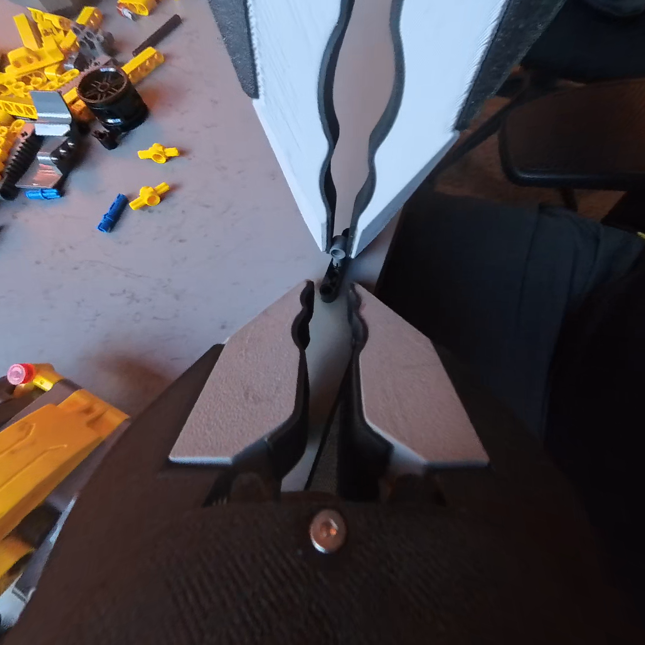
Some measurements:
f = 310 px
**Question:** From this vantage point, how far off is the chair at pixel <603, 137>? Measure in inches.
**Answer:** Approximately 8.4 in

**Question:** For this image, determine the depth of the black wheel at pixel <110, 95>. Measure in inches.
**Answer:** Approximately 7.2 in

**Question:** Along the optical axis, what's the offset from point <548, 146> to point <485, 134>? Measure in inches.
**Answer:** Approximately 24.2 in

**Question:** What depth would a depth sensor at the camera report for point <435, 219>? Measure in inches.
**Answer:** Approximately 10.5 in

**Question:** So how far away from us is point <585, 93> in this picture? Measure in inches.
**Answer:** Approximately 8.9 in

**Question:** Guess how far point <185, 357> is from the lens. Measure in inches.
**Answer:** Approximately 6.0 in

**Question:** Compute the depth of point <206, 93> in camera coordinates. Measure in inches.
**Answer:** Approximately 8.0 in

